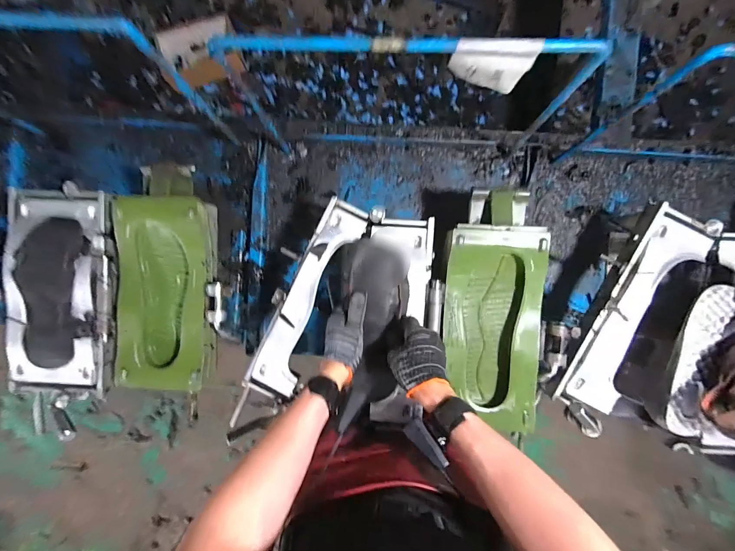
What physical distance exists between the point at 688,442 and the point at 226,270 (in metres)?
0.987

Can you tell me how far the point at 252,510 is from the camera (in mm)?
364

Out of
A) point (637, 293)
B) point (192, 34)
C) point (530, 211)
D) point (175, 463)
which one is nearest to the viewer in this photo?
point (637, 293)

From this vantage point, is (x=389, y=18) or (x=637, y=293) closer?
(x=637, y=293)

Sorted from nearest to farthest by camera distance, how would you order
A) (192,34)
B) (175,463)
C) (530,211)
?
1. (530,211)
2. (192,34)
3. (175,463)

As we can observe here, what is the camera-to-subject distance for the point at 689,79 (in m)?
1.415

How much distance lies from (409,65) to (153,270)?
1.358 meters

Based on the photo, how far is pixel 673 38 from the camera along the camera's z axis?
4.964 ft

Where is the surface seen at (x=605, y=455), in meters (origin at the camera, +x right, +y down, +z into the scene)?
(1.104, 0.833, 1.531)

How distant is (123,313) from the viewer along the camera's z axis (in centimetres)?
65.3

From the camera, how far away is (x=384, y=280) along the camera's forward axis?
0.588m

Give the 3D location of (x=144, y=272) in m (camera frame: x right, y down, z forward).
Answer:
(-0.447, -0.006, 0.663)

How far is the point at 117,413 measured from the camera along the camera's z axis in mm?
1519

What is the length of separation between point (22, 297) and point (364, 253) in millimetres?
667

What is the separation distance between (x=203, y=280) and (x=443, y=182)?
1.811 ft

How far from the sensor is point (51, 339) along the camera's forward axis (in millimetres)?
641

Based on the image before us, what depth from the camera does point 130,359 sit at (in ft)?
2.120

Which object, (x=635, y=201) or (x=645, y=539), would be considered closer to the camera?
(x=635, y=201)

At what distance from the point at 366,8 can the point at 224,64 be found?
0.695m

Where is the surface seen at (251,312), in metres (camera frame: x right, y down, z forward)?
(-0.271, 0.087, 0.774)

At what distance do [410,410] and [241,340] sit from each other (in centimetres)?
42.2

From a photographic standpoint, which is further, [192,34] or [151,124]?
[192,34]

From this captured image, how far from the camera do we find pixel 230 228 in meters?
0.789
